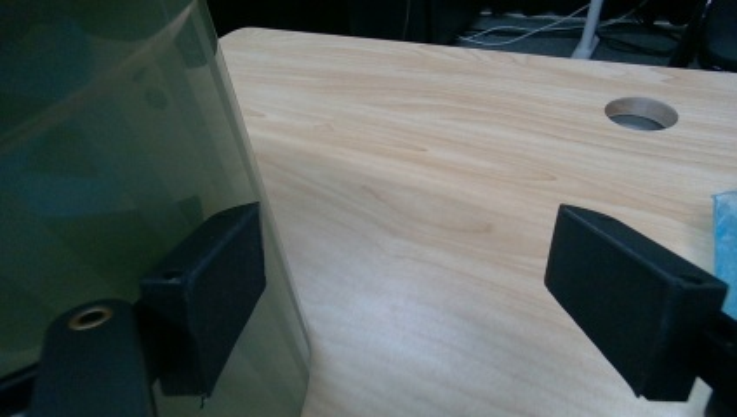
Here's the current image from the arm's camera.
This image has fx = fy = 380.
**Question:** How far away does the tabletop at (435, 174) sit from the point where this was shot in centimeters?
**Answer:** 28.3

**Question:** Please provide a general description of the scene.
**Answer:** Two black gripper jaws are positioned above a pale surface with a wood grain and a round hole near its far edge. A large, translucent, greenish-yellow object stands on the left, and part of a light blue item is visible at the right edge. Cables and a pale upright post can be seen in the dark background.

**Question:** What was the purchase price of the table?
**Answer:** The price of the table cannot be determined from the photo.

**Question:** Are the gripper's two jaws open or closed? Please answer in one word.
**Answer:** Open

